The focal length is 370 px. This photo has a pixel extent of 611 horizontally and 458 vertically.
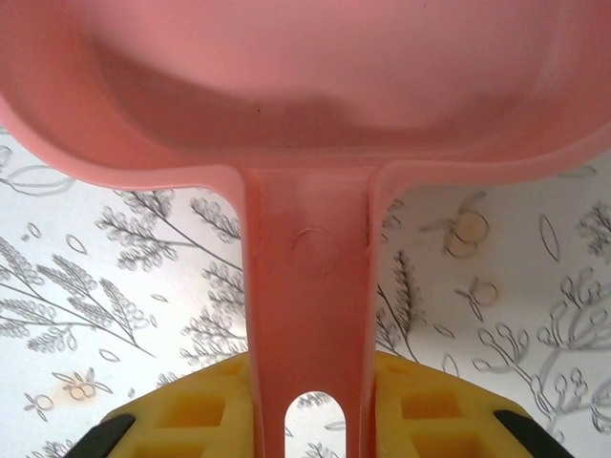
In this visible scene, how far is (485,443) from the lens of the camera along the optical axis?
59mm

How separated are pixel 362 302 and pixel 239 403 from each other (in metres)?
0.030

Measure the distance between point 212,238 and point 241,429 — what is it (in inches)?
2.22

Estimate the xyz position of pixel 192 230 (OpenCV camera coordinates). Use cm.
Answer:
(-3.3, 0.0, 10.7)

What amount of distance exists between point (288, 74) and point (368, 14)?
2.5 centimetres

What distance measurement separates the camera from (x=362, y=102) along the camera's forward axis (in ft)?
0.321

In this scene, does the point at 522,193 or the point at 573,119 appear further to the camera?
the point at 522,193

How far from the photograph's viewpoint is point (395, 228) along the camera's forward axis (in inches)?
4.08

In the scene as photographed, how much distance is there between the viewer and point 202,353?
0.116 metres

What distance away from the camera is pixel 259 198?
7.0 centimetres

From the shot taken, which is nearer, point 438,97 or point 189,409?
point 189,409

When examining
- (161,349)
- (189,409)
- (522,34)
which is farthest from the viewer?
(161,349)

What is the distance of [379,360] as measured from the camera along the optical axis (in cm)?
8.5

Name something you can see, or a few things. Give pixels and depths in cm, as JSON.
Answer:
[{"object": "pink dustpan", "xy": [305, 86], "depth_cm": 9.8}]

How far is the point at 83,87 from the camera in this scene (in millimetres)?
93

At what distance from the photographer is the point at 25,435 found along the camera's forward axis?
126 millimetres

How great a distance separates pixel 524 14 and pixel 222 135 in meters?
0.081

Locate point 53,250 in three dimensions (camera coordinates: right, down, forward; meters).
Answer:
(-0.077, 0.007, 0.111)
